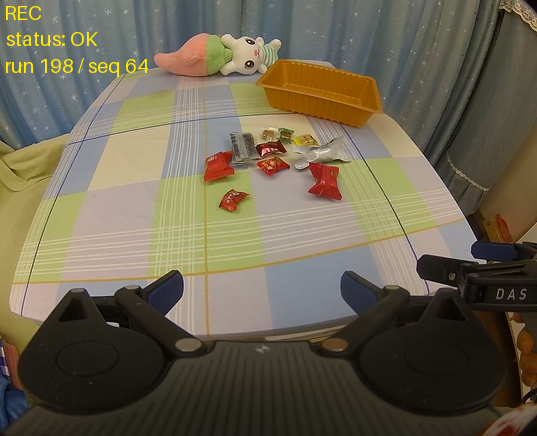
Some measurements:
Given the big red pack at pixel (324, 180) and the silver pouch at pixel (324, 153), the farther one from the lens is the silver pouch.
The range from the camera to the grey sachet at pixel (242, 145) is 418 mm.
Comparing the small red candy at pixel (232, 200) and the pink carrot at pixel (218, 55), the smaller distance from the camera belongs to the small red candy.
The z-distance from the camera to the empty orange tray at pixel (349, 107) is 462 mm.
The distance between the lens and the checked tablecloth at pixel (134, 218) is 342 mm.
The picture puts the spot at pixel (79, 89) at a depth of 745 mm.
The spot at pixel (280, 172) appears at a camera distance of 411 mm.
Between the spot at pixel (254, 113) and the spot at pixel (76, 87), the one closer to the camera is the spot at pixel (254, 113).
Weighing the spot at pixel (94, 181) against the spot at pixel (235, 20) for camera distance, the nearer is the spot at pixel (94, 181).
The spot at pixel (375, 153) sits 460 mm from the camera.
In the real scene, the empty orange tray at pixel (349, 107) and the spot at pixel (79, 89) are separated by 1030 mm, point to point.
